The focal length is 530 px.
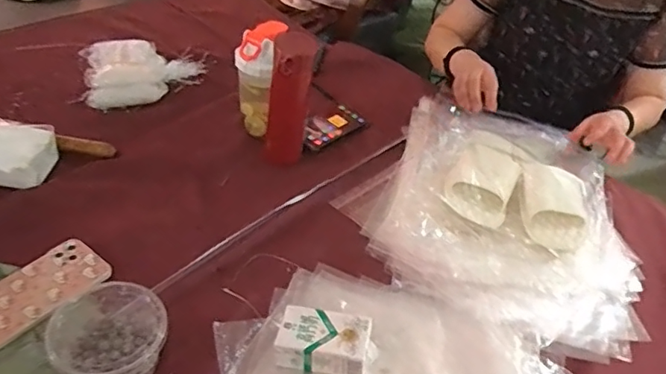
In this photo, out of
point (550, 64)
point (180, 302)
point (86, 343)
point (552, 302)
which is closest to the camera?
point (86, 343)

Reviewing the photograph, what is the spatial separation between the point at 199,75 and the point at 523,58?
651 millimetres

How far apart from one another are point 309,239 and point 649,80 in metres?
0.786

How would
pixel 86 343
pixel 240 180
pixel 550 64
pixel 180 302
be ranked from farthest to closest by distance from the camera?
pixel 550 64 > pixel 240 180 > pixel 180 302 > pixel 86 343

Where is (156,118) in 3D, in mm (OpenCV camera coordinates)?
(-295, -115, 917)

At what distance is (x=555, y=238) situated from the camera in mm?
824

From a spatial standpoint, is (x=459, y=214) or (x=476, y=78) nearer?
(x=459, y=214)

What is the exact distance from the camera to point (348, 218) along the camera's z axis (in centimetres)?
82.2

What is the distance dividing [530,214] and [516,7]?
461 mm

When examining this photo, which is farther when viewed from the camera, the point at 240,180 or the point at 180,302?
the point at 240,180

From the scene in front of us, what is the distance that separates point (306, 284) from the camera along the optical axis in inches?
28.05

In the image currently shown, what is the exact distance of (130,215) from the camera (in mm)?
755

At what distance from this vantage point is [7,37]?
99.5 cm

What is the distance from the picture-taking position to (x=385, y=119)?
1005 mm

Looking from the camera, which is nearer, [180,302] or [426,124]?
[180,302]

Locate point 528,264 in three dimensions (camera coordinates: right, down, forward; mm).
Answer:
(292, 117, 770)

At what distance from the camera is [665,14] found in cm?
98.9

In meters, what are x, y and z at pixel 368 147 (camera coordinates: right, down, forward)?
(0.066, -0.069, 0.947)

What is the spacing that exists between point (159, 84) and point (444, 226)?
21.58 inches

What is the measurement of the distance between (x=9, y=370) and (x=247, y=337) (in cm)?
25.6

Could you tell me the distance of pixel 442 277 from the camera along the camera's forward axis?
2.489ft

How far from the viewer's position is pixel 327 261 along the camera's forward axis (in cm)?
74.6

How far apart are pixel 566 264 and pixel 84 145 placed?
0.755m
